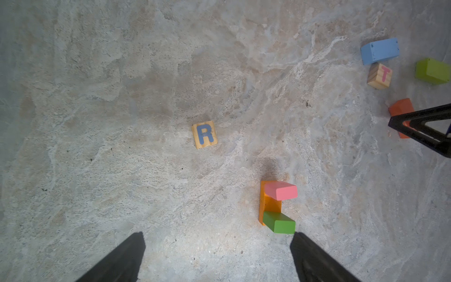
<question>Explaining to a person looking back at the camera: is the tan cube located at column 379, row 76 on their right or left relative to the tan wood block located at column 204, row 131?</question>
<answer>Left.</answer>
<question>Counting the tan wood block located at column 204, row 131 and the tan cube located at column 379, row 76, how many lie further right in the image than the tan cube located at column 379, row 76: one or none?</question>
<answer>None.</answer>
